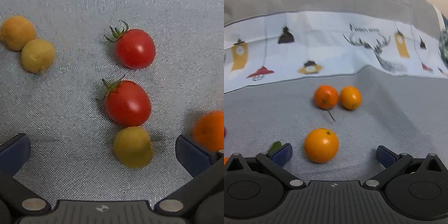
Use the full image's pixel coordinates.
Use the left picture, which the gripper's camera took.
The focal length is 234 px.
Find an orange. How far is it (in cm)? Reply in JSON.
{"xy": [216, 130], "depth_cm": 14.8}
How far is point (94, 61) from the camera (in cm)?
18.9
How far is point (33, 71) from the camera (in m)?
0.17
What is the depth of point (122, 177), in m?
0.15
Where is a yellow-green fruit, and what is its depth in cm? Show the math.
Location: (133, 147)
Endpoints: (113, 152), (151, 144)
Span in pixels = sqrt((151 - 113)**2 + (152 - 144)**2) = 39 px
Actual span ~ 2.6 cm
Distance = focal length * actual span / span in pixels = 234 * 2.6 / 39 = 15.6 cm
